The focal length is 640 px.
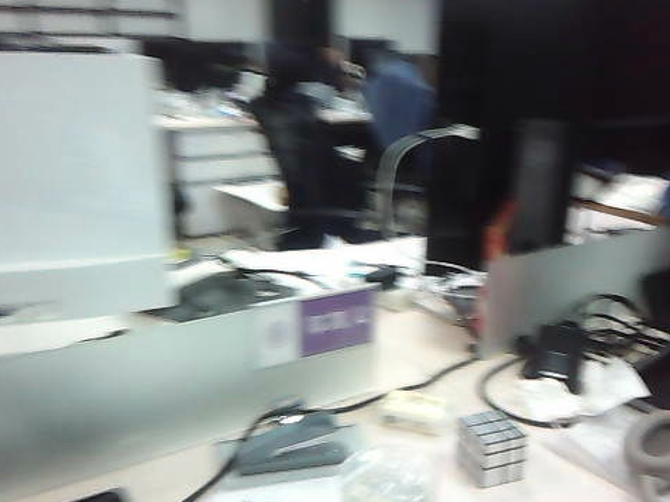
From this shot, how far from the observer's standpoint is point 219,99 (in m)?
4.421

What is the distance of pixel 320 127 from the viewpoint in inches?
97.43

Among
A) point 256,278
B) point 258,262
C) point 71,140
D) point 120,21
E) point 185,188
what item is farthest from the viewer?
point 120,21

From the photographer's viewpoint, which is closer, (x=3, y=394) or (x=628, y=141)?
(x=3, y=394)

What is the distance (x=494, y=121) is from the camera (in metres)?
1.095

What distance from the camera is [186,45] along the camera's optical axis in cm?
552.9

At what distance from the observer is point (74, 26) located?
5282mm

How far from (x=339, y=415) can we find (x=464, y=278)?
0.509m

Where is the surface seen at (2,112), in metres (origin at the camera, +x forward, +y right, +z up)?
(0.711, -0.370, 0.155)

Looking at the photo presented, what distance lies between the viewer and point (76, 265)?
0.776 m

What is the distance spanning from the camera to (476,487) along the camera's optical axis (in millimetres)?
713

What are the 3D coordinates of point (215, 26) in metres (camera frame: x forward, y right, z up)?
(5.850, -1.092, 2.047)

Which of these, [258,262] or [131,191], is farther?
[258,262]

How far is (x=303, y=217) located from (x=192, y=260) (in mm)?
1057

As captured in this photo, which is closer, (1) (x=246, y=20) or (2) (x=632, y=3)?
(2) (x=632, y=3)

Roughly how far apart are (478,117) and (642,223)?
0.390 m

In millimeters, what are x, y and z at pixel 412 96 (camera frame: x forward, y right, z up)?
(3495, 420, 838)

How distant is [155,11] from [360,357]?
5430 millimetres

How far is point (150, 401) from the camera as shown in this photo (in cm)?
73.2

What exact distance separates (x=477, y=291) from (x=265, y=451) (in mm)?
631

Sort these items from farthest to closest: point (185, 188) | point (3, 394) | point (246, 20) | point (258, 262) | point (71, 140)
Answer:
point (246, 20), point (185, 188), point (258, 262), point (71, 140), point (3, 394)

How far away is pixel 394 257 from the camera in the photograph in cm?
140.8

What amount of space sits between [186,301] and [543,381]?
0.559 metres
